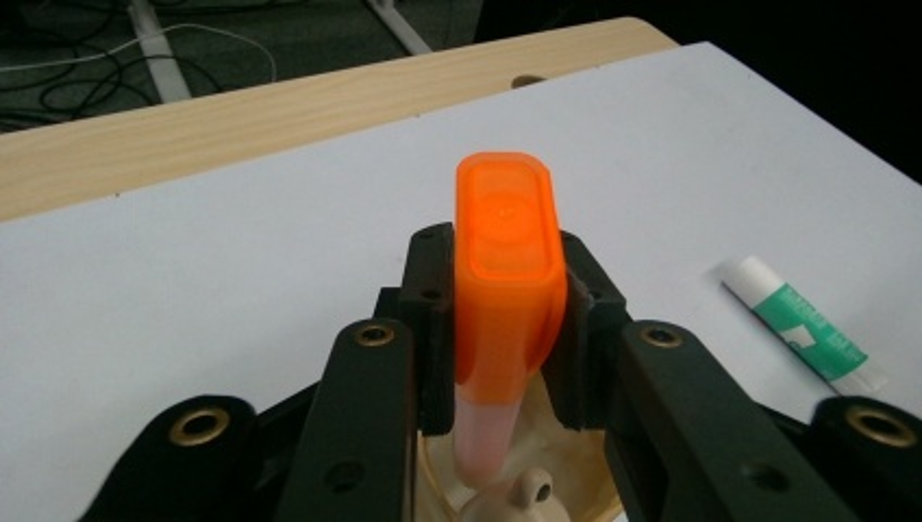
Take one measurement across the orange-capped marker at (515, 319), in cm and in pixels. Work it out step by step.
Actual size ≈ 2.0 cm
Opposite edges: (455, 319), (562, 319)
Apparent size = 562 − 455 = 107 px
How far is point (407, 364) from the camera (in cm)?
6.8
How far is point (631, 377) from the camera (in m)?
0.071
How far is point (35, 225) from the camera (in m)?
0.245
